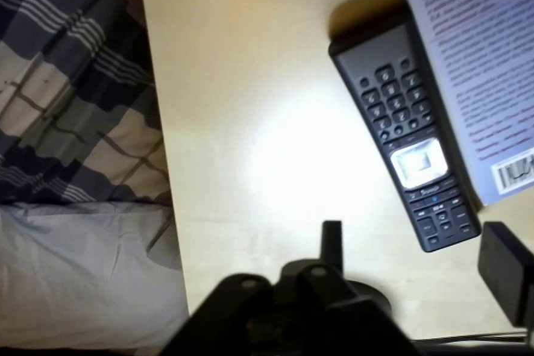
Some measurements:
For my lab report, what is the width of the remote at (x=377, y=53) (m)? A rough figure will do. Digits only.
0.05
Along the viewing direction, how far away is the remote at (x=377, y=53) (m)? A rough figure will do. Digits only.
0.26
